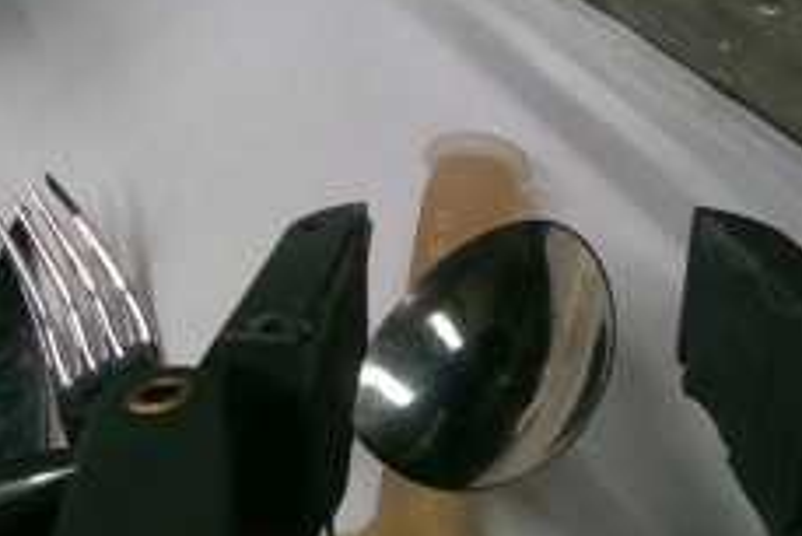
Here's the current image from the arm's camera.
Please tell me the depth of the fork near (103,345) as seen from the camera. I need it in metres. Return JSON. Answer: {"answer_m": 0.160}
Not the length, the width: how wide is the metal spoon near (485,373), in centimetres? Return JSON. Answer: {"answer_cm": 2.8}
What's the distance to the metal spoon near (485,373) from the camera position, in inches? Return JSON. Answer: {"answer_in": 4.0}
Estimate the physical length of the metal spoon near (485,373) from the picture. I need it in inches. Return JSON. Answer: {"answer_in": 1.5}
